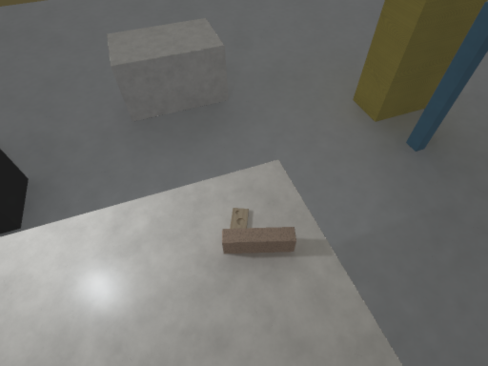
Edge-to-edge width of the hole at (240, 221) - 1.9 centimetres
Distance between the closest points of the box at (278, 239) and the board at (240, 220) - 1.4 centimetres
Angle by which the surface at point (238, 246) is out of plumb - 2 deg
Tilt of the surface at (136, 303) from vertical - 90 deg
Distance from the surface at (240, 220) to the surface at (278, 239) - 11.9 centimetres
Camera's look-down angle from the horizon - 51 deg
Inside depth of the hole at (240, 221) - 0.5 centimetres
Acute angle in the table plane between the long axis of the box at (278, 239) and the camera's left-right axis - 1 deg
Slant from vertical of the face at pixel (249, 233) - 90 deg
